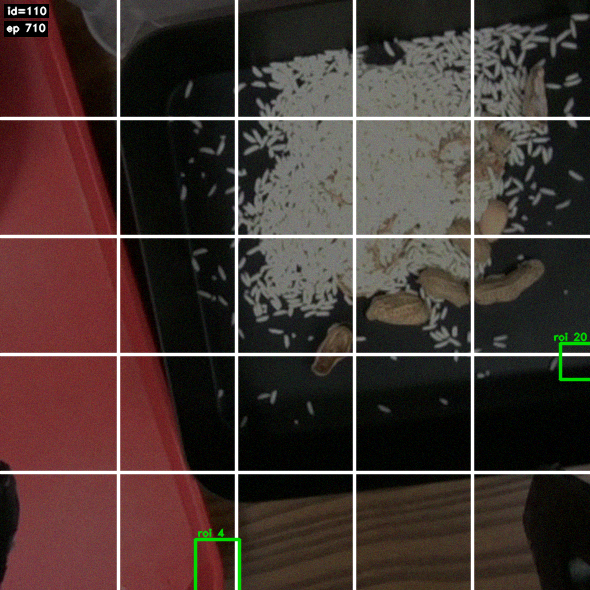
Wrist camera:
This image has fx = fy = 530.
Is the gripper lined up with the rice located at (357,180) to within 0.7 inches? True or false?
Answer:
False
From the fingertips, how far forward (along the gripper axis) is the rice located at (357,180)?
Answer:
5.9 inches
